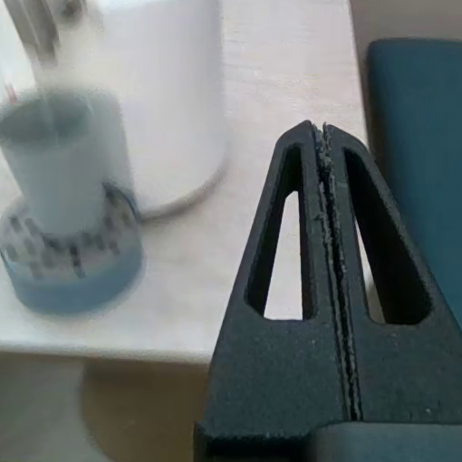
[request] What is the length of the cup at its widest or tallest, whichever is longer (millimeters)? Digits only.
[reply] 122
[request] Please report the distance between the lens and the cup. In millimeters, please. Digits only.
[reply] 470
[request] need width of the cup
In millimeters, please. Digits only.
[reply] 68
